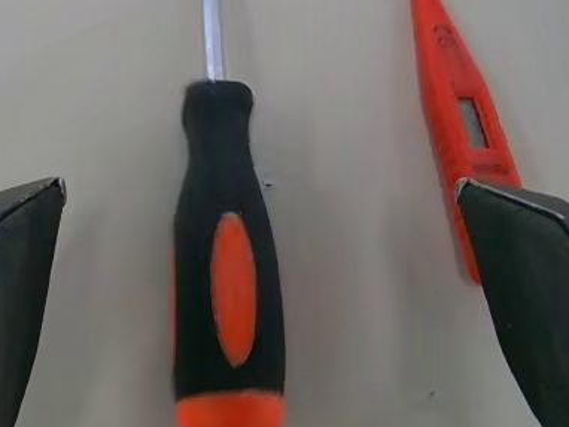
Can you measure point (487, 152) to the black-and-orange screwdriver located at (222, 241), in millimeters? That's roughly 77 mm.
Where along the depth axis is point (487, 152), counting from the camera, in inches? I'd say 6.3 in.
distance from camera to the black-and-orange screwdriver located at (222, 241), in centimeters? 12.6 cm.
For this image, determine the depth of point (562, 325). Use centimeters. The depth is 7.8 cm.
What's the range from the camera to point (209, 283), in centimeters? Depth: 12.3 cm.
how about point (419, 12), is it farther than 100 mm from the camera Yes
